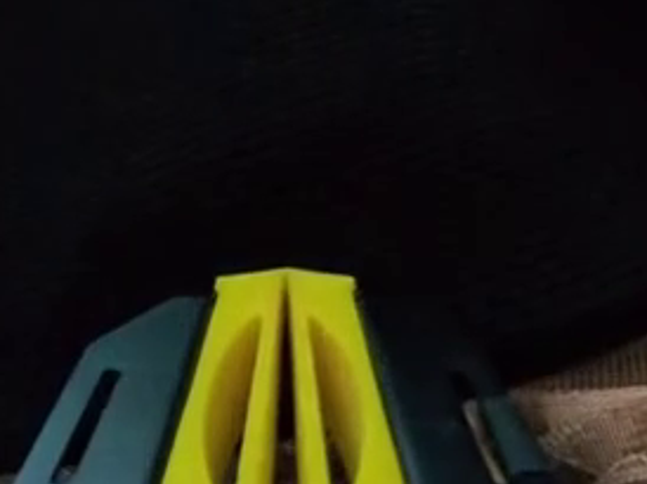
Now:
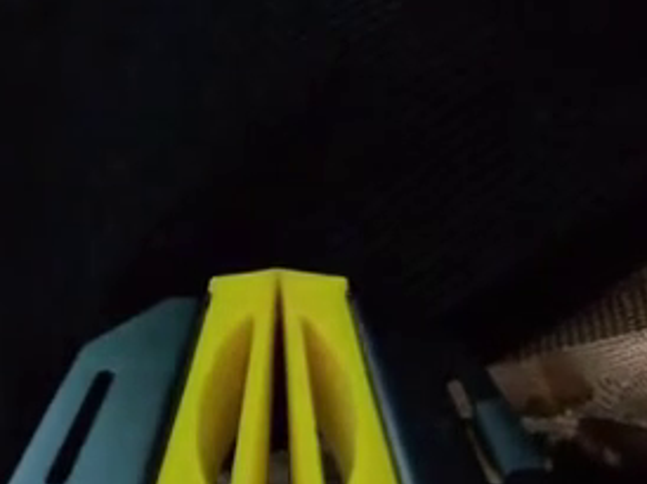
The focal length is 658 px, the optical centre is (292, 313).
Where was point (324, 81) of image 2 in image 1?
[388, 100]
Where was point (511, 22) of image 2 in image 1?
[577, 109]
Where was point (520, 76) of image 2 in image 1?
[579, 159]
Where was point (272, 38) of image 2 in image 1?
[332, 39]
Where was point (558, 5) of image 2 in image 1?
[620, 110]
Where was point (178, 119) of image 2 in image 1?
[205, 84]
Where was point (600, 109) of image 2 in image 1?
[643, 208]
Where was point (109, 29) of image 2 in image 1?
out of view
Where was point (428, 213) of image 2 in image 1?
[479, 254]
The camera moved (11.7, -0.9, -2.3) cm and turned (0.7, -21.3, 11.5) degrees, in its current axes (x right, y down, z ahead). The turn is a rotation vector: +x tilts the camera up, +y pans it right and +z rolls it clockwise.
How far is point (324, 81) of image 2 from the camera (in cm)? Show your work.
Match in image 1: (388, 100)
Lens distortion: too large to triangulate
Depth ≈ 29.5 cm
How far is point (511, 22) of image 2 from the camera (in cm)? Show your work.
Match in image 1: (577, 109)
Lens distortion: too large to triangulate
Depth ≈ 24.3 cm
